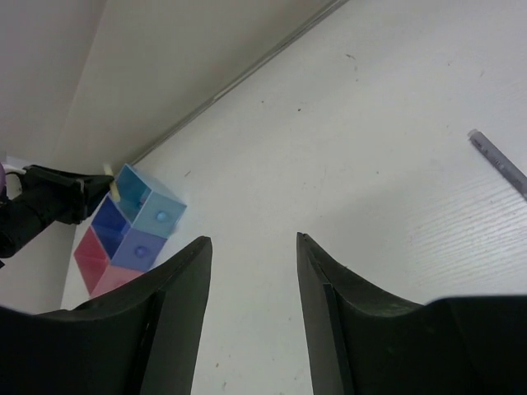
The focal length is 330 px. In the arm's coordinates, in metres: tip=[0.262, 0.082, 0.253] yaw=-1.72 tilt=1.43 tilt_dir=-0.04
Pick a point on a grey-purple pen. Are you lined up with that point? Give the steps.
Grey-purple pen: at (480, 141)
Spot straight below the gripper: (412, 314)
Gap right in the picture: about 0.104 m
Gap up in the picture: about 0.154 m
Picture right, in the arm's axes = (cos(yaw), sin(yaw)) = (cos(-1.72), sin(-1.72)) = (-0.149, -0.989)
Picture up, in the arm's axes = (-sin(yaw), cos(yaw)) = (0.989, -0.149)
Move = gap right * picture right + gap up * picture up = 0.104 * (-0.149, -0.989) + 0.154 * (0.989, -0.149) = (0.137, -0.126) m
Goal = tip + move = (0.262, 0.082) + (0.137, -0.126) = (0.399, -0.044) m
Distance to move = sqrt(0.137^2 + (-0.126)^2) = 0.186 m
Lined up (within 0.02 m)? 0.186 >= 0.02, so no
